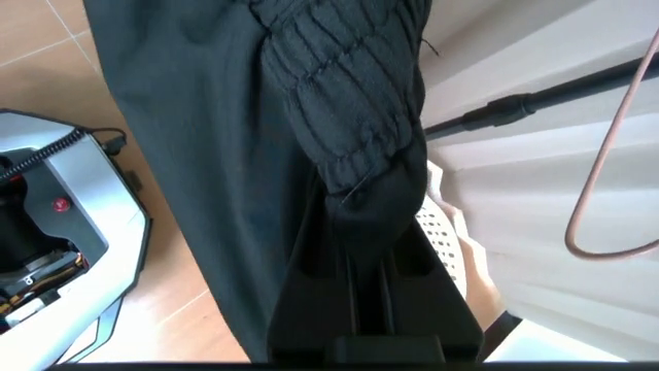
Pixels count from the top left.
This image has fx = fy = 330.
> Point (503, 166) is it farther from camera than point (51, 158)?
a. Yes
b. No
a
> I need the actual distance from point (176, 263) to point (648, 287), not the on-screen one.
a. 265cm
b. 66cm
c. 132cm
c
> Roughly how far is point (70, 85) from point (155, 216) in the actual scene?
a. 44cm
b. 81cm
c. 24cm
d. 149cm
a
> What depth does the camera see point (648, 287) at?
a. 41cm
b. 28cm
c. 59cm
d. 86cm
d
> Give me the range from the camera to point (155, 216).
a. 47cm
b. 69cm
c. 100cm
c
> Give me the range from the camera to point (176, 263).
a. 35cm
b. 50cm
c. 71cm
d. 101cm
d
